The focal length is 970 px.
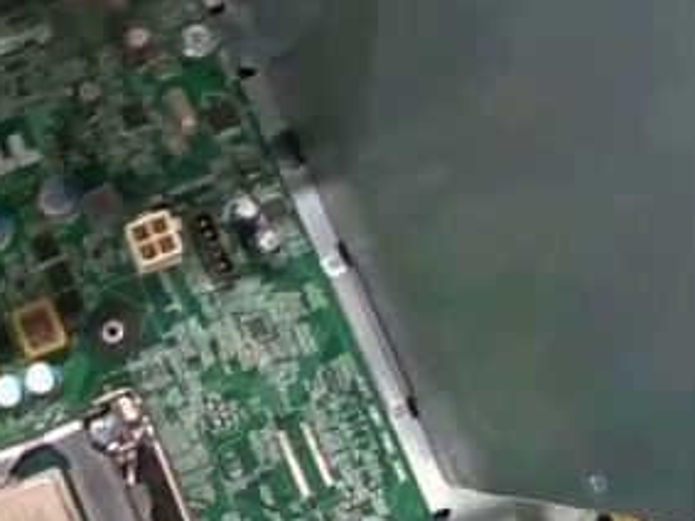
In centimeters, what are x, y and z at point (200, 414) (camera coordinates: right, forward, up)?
(-3.3, 21.3, -3.4)

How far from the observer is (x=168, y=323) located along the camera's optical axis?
0.214 metres

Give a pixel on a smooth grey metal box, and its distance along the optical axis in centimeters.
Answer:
[575, 124], 12.7 centimeters

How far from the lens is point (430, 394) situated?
219 mm

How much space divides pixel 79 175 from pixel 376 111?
0.073 meters

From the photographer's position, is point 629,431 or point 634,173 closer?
point 634,173

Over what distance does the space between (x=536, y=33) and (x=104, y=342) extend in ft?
0.402

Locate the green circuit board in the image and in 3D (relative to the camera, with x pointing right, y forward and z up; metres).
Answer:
(229, 372), at (-0.027, 0.216, -0.025)

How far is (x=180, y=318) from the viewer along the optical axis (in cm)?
21.5

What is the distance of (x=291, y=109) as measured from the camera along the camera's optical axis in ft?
0.760

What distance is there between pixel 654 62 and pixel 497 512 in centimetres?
14.9

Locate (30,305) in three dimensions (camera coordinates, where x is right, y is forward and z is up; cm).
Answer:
(-6.8, 20.1, -1.0)

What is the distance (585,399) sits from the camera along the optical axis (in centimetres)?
15.3

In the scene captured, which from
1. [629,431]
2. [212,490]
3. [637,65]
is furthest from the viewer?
[212,490]

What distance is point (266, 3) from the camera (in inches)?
8.65

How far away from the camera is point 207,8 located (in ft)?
0.759

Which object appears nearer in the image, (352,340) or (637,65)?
(637,65)

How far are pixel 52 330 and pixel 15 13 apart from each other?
0.075 m

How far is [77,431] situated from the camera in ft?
0.668
